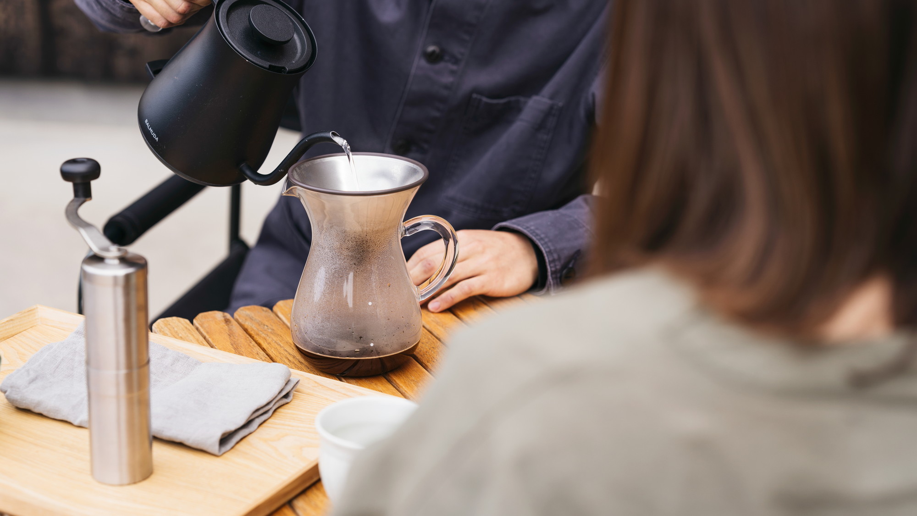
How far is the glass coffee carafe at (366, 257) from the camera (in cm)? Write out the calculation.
Edge pixels: (370, 153), (370, 374)
Real span ≈ 22.7 cm
Span in the image = 374 − 153 = 221 px
Focal length ≈ 760 px
Distance = focal length × real span ÷ span in the image = 760 × 22.7 ÷ 221 = 78.1 cm
